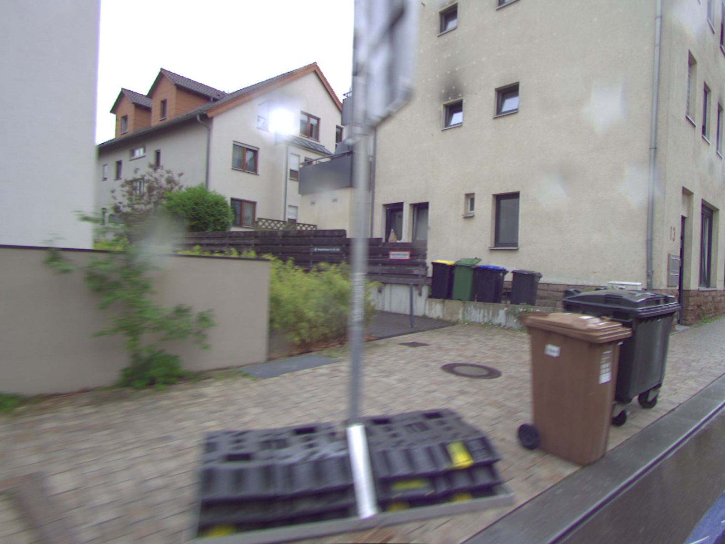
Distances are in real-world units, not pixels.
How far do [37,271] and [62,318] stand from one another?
1.58 ft

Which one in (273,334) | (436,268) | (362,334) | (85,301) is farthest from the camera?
(436,268)

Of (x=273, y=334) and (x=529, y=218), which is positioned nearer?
(x=273, y=334)

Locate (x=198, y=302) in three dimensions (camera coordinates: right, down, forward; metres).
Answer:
(-1.93, 0.35, 5.39)

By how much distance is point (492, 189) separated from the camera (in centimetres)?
1219

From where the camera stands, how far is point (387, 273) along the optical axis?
11631 millimetres

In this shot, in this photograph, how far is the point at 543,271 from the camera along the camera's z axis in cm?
1109

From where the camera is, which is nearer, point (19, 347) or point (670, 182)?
point (19, 347)

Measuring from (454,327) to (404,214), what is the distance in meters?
6.09

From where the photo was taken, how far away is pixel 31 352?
4372 millimetres

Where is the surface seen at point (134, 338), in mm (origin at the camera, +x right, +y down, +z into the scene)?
(-2283, 641, 4605)

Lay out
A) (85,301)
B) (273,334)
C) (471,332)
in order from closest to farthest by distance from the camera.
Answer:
(85,301) → (273,334) → (471,332)

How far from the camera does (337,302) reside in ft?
23.6

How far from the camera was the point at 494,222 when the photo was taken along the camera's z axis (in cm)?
1227

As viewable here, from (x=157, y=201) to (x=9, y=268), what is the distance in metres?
15.3

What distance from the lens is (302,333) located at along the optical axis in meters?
6.86

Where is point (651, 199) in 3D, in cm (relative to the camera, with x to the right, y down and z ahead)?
(607, -146, 919)

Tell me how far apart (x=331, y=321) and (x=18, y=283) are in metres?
3.99

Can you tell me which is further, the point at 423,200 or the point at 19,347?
the point at 423,200

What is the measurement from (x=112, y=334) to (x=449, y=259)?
25.7 feet

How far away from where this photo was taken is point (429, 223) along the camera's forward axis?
13809 mm

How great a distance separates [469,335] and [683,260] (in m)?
5.68

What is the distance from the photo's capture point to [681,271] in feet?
35.3
